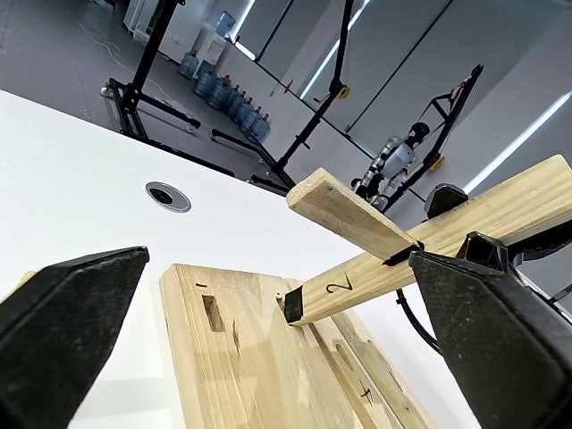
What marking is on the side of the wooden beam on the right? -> It has a handwritten dark mark that looks like the number 2.
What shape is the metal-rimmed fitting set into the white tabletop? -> Round
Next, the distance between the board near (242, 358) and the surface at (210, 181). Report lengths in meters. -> Best guess: 0.327 meters.
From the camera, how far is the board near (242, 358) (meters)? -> That's 0.203 meters.
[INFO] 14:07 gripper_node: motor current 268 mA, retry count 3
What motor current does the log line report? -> 268 mA
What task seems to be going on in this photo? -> Wooden parts are being handled, seemingly to put together a piece of furniture.
